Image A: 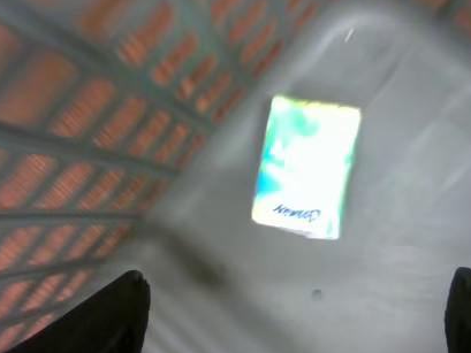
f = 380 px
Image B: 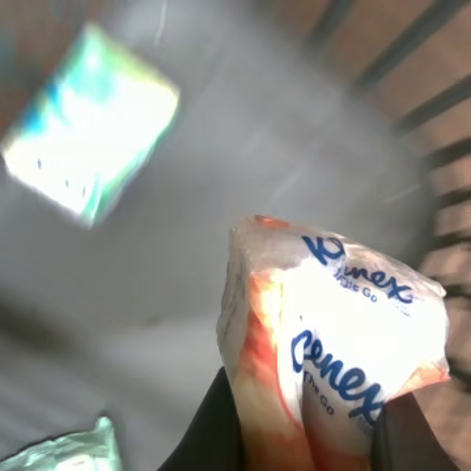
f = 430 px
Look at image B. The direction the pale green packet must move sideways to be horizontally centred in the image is right.
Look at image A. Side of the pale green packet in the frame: right.
